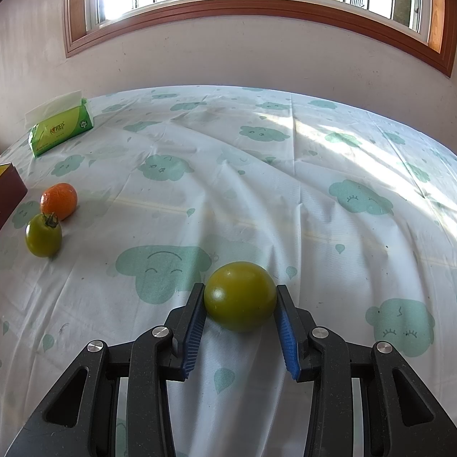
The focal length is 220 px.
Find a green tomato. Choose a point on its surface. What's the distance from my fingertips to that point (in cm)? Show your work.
Where the fingertips would meet: pixel (240, 294), depth ≈ 12.9 cm
Green tomato: pixel (240, 295), depth ≈ 9.5 cm
Ahead = object depth - fingertip depth = 9.5 - 12.9 = -3.4 cm
Right of the fingertips ≈ 0.0 cm
Down from the fingertips ≈ -0.9 cm
Straight-line distance = √(ahead² + right² + down²) = √((-3.4)² + 0.0² + (-0.9)²) = 3.5 cm
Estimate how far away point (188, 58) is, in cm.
56.3
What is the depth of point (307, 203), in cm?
17.8
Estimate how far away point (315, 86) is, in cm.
56.1
